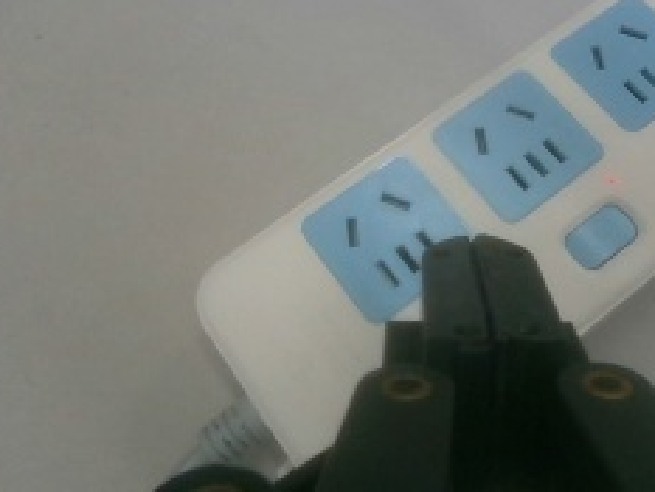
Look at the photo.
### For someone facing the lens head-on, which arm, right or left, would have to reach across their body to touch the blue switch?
right

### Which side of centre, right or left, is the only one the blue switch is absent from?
left

